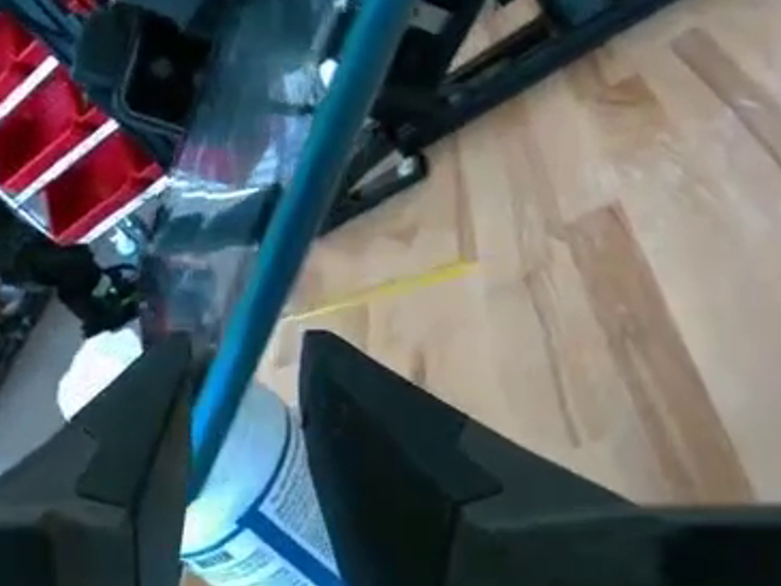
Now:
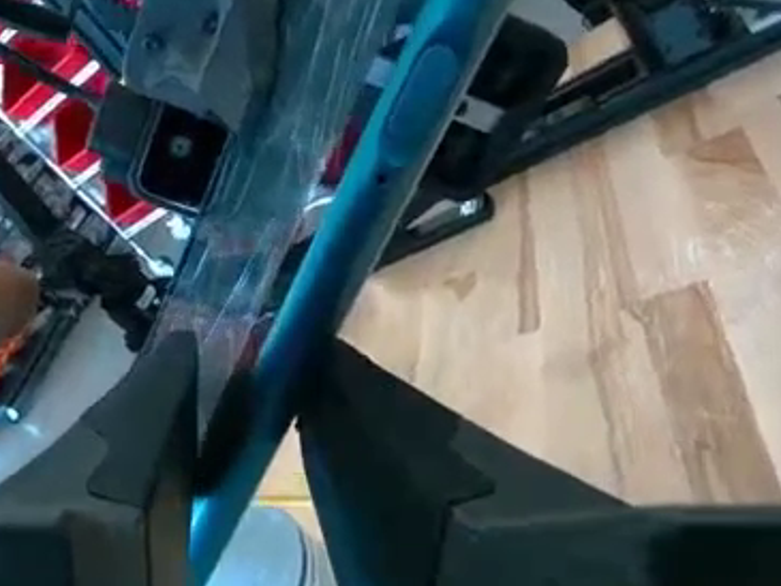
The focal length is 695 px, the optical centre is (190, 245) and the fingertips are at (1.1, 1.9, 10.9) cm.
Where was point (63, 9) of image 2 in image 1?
out of view
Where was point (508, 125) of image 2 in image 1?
[454, 29]
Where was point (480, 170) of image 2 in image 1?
[431, 74]
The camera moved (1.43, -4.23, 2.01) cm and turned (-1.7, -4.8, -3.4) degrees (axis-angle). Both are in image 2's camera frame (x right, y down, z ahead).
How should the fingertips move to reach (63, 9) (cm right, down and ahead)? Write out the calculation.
In image 1: out of view, so can't triangulate
Depth by eye ≈ 21.4 cm
Right of the camera = (x − centre x) × depth / focal length = (63 − 190) × 21.4 / 695 = -3.9 cm
Down from the camera = (y − centre y) × depth / focal length = (9 − 245) × 21.4 / 695 = -7.3 cm
Offset = (right, down, depth) − fingertips = (-3.9, -7.3, 21.4) − (1.1, 1.9, 10.9) = (-5.0, -9.2, 10.5) cm
Between the fingers? no
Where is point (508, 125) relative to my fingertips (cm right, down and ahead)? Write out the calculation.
In image 1: (454, 29)
Lens distortion: small
With the camera's turn undone = (454, 29) rotated by (1.7, 4.8, 3.4) degrees = (540, 16)
Parallax in y = 16 − 125 = -109 px
Pixels from centre = 16 − 245 = -229 px
Depth = (focal length × move down − pixels from centre × move ahead) / parallax = (695 × (-4.23) − (-229) × 2.01) / (-109) = (-2939.85 − (-460.29)) / (-109) = -2479.56 / (-109) = 22.7 cm
Right of the camera = (x − centre x) × depth / focal length = (508 − 190) × 22.7 / 695 = 10.4 cm
Down from the camera = (y − centre y) × depth / focal length = (125 − 245) × 22.7 / 695 = -3.9 cm
Offset = (right, down, depth) − fingertips = (10.4, -3.9, 22.7) − (1.1, 1.9, 10.9) = (9.3, -5.8, 11.8) cm
Between the fingers? no
